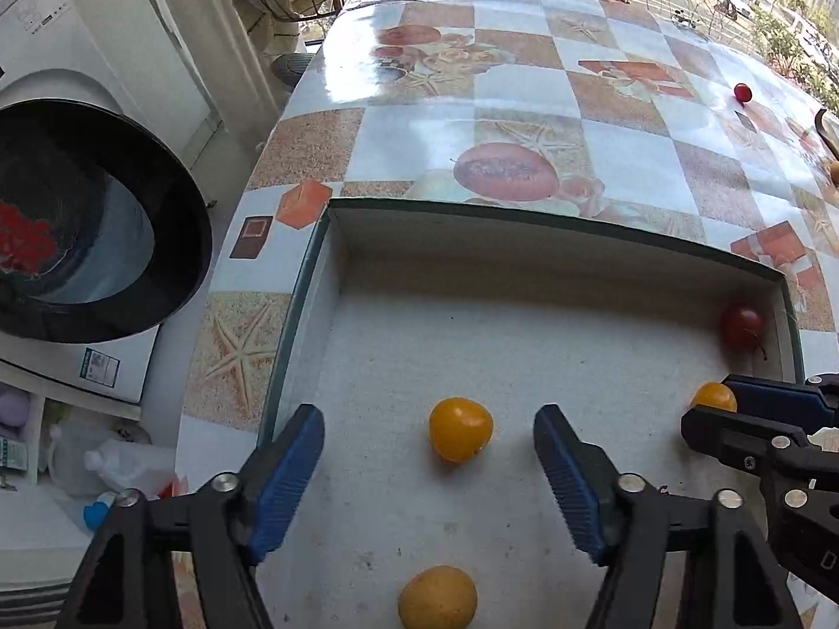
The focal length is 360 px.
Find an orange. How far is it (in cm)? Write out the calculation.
Position in the image: (459, 423)
Edges: (435, 450), (480, 405)
Span in the image = √((480 − 435)² + (450 − 405)²) = 64 px
True span ≈ 2.1 cm
Distance = focal length × true span ÷ span in the image = 360 × 2.1 ÷ 64 = 11.8 cm
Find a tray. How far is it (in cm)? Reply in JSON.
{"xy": [419, 303], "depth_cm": 14.8}
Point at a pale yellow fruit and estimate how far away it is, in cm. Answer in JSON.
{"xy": [439, 599], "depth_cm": 8.7}
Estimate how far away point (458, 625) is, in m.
0.084
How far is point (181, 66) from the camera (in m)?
0.713
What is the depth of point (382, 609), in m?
0.104
